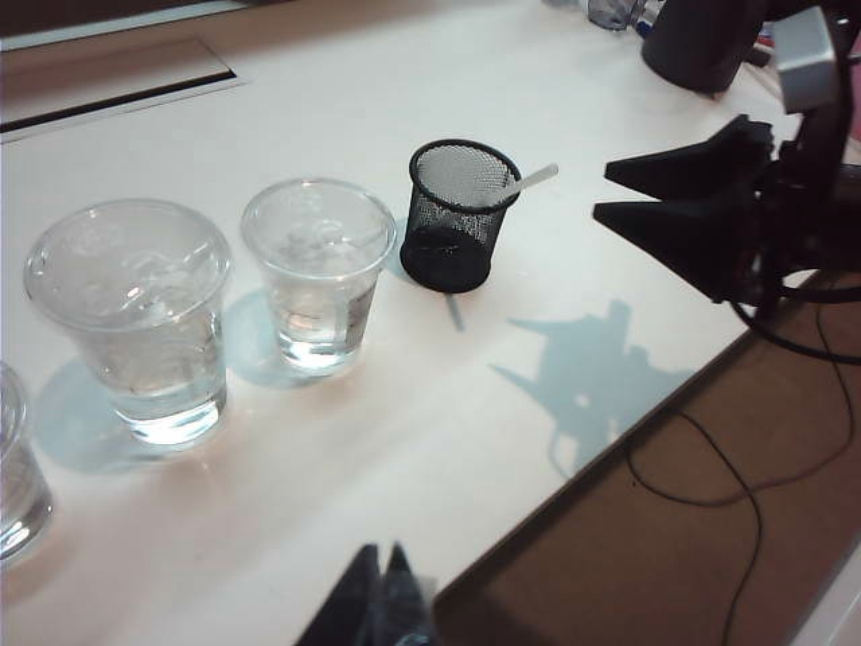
Question: Relative to where the hand is now, is the holder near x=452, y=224 left or right?
Answer: Right

Question: Forward distance along the tool axis, fingertips to the holder in m? A rough figure will do.
Answer: 0.39 m

